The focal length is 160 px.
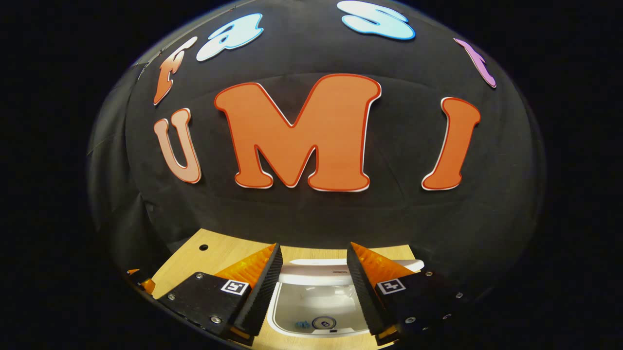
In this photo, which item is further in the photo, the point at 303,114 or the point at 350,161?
the point at 350,161

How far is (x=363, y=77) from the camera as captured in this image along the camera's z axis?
21.7cm

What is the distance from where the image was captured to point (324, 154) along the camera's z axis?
0.322 meters

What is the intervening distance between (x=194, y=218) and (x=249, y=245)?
330mm

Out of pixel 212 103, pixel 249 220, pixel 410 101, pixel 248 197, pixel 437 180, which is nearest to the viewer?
pixel 410 101

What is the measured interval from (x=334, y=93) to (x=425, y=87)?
0.201 m

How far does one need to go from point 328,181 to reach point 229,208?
369mm

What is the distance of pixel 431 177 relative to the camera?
1.035 ft

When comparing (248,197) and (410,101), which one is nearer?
(410,101)

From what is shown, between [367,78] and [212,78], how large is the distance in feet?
1.141

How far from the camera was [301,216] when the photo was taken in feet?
1.486

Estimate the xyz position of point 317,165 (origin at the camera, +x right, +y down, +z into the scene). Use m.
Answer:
(0.011, -0.036, 0.337)

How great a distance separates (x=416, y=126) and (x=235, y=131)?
399 mm

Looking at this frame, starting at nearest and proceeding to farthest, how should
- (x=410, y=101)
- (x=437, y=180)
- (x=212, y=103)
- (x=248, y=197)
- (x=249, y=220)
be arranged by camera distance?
1. (x=410, y=101)
2. (x=212, y=103)
3. (x=437, y=180)
4. (x=248, y=197)
5. (x=249, y=220)

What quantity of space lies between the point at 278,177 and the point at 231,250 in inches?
19.81

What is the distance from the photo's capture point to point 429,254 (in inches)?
19.18

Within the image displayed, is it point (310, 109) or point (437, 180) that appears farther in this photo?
point (437, 180)

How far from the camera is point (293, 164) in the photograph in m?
0.344

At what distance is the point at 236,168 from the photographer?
0.376 meters

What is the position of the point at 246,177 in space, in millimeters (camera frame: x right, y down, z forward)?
(-173, -7, 385)

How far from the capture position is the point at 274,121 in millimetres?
290

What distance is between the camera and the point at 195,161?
38.4 cm

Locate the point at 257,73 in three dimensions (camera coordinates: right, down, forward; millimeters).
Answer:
(-113, -246, 233)
